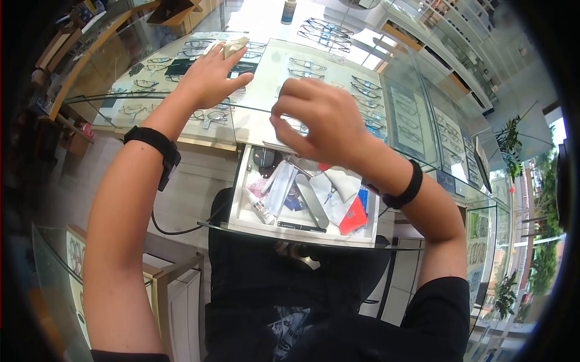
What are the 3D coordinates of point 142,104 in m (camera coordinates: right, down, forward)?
(-0.489, -0.275, 0.432)

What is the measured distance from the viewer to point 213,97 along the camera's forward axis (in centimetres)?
25.1

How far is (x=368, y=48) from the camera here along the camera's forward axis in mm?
1849

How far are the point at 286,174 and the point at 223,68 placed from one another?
32.5cm

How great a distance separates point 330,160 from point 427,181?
0.513ft

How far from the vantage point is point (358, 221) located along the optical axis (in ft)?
1.81

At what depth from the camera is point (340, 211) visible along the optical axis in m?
0.55

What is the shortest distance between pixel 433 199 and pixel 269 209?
39.5 centimetres

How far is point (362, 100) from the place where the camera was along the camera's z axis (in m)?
0.58

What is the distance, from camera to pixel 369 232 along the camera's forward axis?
551mm

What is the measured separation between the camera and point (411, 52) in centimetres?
45.4

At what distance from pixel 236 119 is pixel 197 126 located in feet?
0.40

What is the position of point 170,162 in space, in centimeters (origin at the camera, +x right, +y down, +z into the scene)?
(-15.7, -3.2, 21.1)

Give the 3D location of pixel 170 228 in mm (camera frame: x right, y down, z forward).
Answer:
(-754, 275, 995)

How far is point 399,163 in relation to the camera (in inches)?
8.44

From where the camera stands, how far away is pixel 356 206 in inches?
21.72

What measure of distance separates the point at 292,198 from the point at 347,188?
175 millimetres
